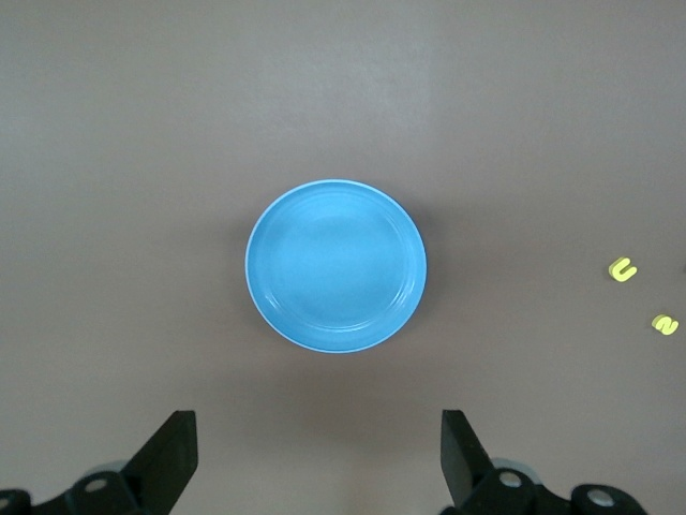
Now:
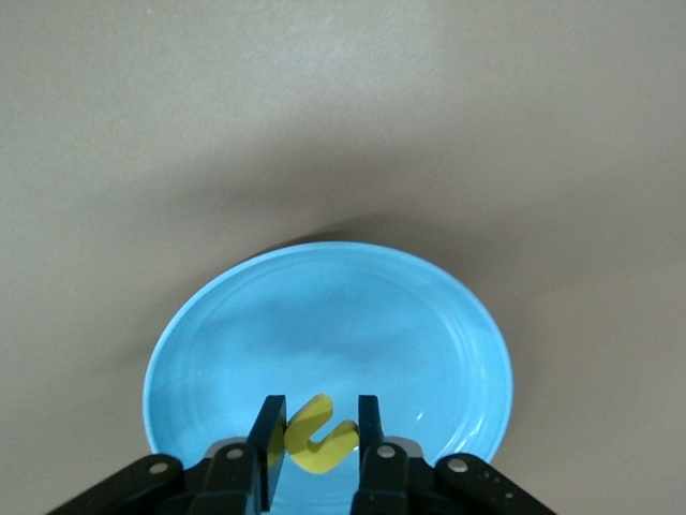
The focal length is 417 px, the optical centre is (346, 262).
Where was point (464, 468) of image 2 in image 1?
on the gripper
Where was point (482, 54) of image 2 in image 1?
[449, 121]
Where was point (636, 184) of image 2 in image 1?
[511, 202]
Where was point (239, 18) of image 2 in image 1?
[348, 77]
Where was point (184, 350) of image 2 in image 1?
[276, 216]
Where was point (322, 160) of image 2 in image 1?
[365, 147]
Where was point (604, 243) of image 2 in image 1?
[490, 228]
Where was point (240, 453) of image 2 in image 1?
on the gripper
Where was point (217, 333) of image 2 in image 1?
[292, 213]
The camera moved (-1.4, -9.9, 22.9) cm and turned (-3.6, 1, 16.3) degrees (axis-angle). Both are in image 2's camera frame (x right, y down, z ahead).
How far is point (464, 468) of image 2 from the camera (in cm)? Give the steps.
In image 1: it moves with the camera, so can't triangulate
Depth: about 10.7 cm
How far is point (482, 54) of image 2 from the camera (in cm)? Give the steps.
In image 1: (449, 121)
Lens distortion: small
With the camera's turn undone = (449, 121) rotated by (3.6, -1, -16.3) degrees = (396, 69)
Disparity in x = 396 - 482 = -86 px
Pixels from centre = 396 - 346 = 50 px
Depth = (focal length * move right - pixels from centre * move ahead) / disparity = (417 * (-1.4) - 50 * 22.9) / (-86) = (-583.8 - 1145) / (-86) = -1728.8 / (-86) = 20.1 cm
